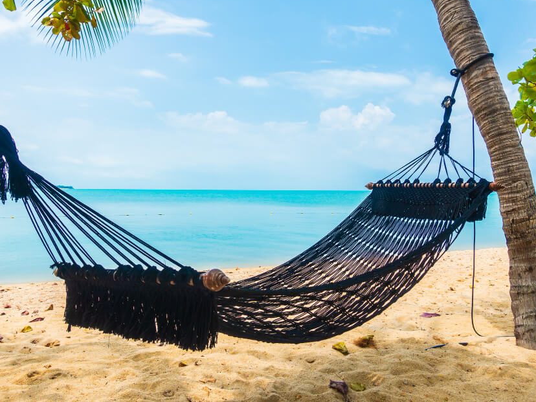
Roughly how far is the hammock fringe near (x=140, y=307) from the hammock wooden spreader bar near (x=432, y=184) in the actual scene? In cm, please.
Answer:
206 cm.
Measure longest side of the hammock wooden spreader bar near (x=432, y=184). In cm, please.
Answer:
86 cm.
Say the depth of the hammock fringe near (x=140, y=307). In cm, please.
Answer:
203 cm.
